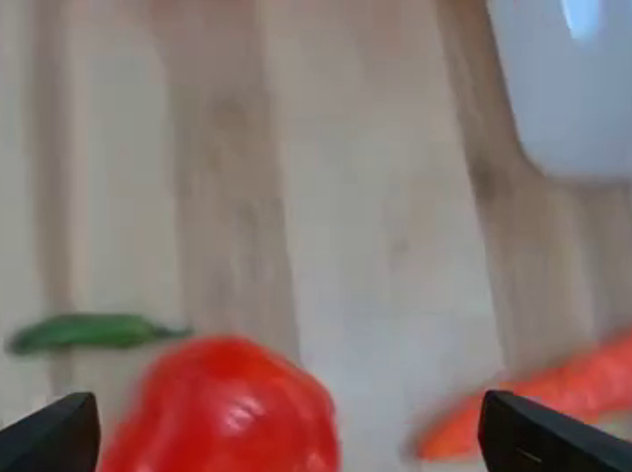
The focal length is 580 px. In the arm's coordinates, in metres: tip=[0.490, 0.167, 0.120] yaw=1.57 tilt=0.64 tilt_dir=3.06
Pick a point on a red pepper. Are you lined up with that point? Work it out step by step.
Red pepper: pixel (220, 464)
Where the gripper would land if lowered straight down: (260, 443)
Error right in the image ≈ -0.011 m
Error up in the image ≈ -0.006 m
Image right, in the arm's axes = (cos(yaw), sin(yaw)) = (cos(1.57), sin(1.57)) = (0.001, 1.000)
Image up, in the arm's axes = (-sin(yaw), cos(yaw)) = (-1.000, 0.001)
Move = error right * image right + error up * image up = -0.011 * (0.001, 1.000) + (-0.006) * (-1.000, 0.001) = (0.006, -0.011) m
Target = tip + move = (0.490, 0.167) + (0.006, -0.011) = (0.496, 0.156) m
Length of the move = sqrt(0.006^2 + (-0.011)^2) = 0.013 m
Lined up (within 0.02 m)? 0.013 < 0.02, so yes
